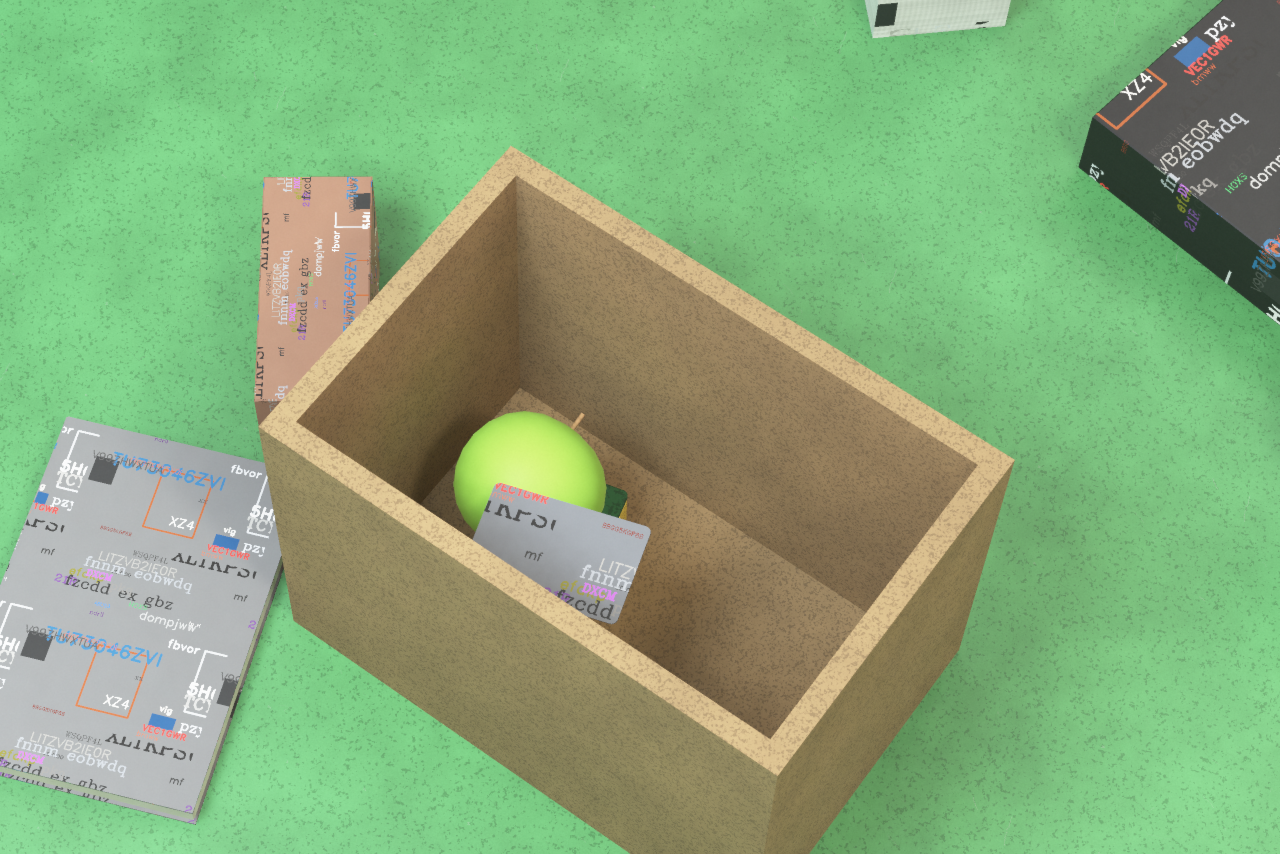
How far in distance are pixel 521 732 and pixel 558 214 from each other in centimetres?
26.3

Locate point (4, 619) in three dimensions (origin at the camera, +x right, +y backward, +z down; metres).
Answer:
(-0.339, -1.582, 0.103)

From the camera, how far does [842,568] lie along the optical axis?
62.57 inches

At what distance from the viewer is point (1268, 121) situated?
5.616 ft

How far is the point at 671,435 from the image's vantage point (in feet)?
5.24

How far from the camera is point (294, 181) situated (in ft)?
5.38

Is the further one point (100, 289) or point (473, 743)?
point (100, 289)

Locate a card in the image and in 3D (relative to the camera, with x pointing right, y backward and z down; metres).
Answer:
(565, 548), at (-0.038, -1.497, 0.061)

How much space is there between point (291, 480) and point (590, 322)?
7.93 inches

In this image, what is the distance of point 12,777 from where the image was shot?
1556mm

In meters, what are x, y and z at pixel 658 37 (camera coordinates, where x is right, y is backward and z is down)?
(0.011, -1.795, -0.236)

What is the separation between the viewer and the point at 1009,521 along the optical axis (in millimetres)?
1644

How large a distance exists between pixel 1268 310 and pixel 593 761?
50.7 cm

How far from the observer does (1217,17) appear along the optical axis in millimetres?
1746

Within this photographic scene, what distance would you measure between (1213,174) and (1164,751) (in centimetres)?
34.0

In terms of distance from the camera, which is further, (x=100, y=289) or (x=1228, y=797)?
(x=100, y=289)

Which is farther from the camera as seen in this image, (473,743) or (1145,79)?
(1145,79)

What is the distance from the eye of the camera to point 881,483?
1.49m
